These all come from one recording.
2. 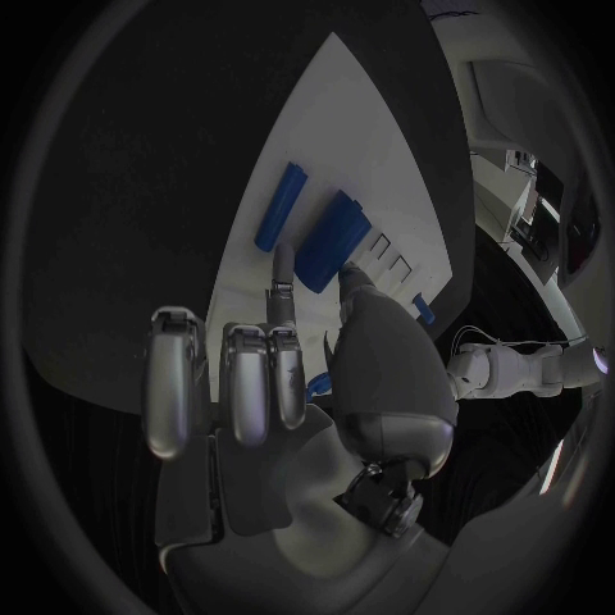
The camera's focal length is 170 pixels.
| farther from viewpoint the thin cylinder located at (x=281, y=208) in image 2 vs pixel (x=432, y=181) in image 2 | pixel (x=432, y=181) in image 2 |
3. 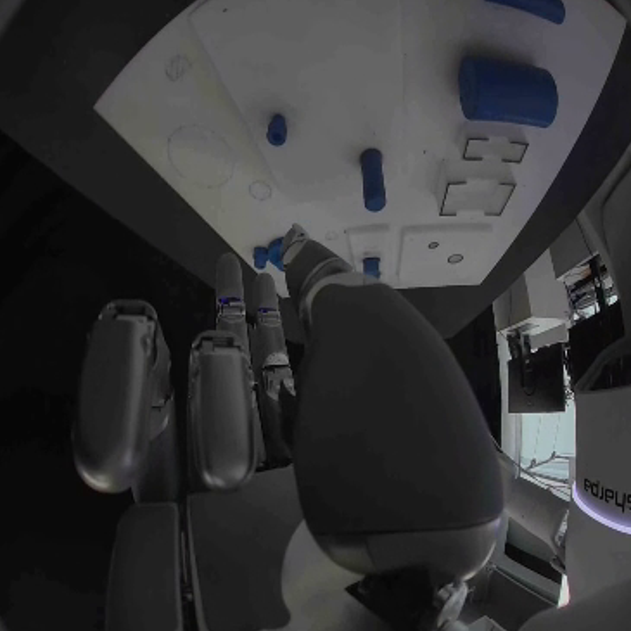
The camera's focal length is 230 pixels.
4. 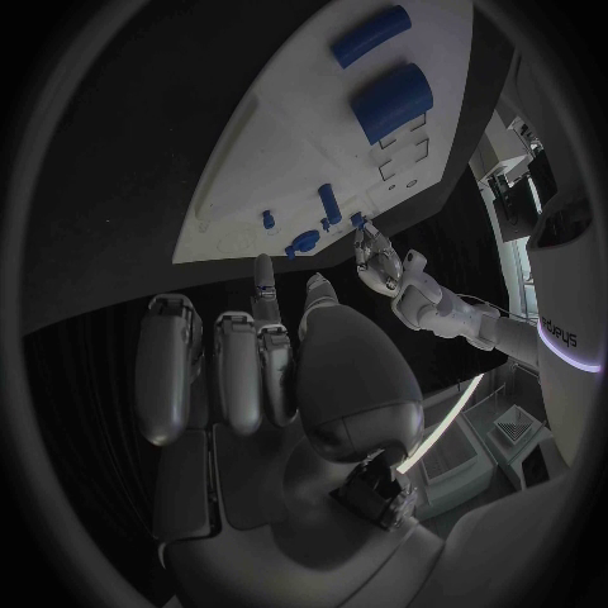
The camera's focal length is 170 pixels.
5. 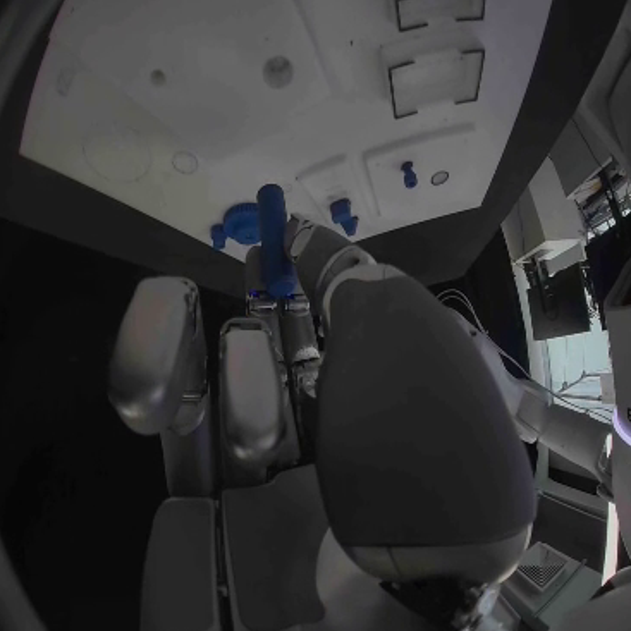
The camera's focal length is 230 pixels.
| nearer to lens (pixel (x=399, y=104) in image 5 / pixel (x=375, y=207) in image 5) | pixel (x=399, y=104) in image 5 |
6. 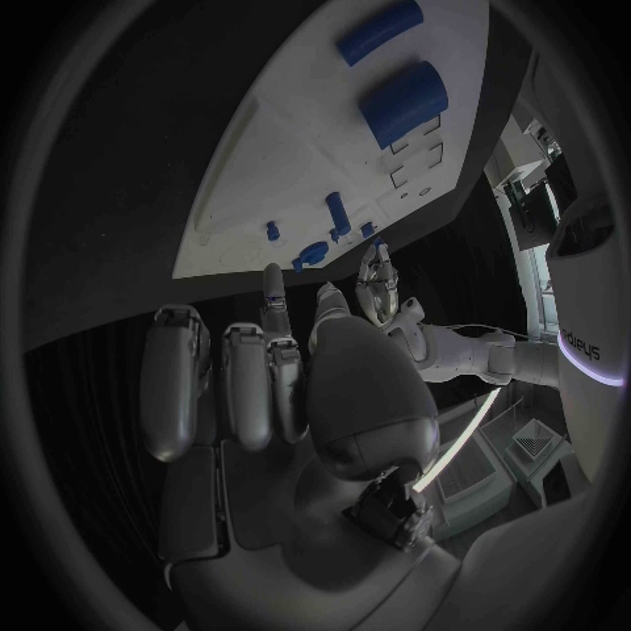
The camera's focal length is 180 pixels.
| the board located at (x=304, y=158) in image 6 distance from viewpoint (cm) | 11.9 |
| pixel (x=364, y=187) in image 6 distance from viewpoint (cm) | 20.2 |
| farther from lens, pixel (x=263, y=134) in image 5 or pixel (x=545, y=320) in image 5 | pixel (x=545, y=320) in image 5 |
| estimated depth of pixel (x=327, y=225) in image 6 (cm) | 26.2 |
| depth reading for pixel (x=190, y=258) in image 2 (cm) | 11.6 |
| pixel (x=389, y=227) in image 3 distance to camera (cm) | 25.5 |
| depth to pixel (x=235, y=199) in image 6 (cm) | 12.6 |
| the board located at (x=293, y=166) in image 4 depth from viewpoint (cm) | 13.6 |
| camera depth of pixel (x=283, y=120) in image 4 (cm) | 9.3 |
